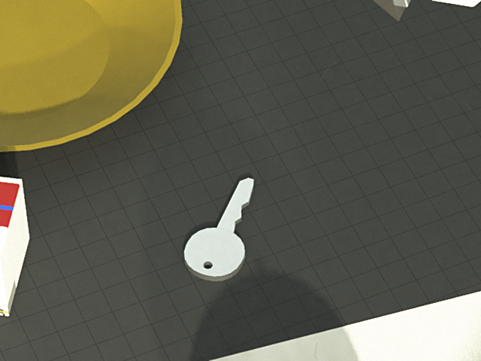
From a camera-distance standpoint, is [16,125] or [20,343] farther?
[16,125]

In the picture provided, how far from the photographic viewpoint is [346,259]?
35.53 inches

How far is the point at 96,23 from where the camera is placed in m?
0.982

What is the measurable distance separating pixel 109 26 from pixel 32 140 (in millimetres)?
86

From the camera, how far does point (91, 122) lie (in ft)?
3.028

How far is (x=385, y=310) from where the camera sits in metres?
0.886

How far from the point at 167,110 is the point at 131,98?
29 millimetres

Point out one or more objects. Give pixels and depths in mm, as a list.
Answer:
- key [220, 241]: 904 mm

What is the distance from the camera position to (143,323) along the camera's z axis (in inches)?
34.72

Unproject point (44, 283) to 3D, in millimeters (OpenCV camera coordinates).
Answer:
(-82, 43, 895)

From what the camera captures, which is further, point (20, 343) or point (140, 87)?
point (140, 87)

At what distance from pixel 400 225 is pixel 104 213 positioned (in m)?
0.127

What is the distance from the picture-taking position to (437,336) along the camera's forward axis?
2.878 feet

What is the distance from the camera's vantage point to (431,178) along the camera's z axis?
93.0 cm

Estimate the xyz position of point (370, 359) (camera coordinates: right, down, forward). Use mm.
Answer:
(53, 73, 870)

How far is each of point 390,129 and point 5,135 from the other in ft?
0.556

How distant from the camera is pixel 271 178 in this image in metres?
0.930
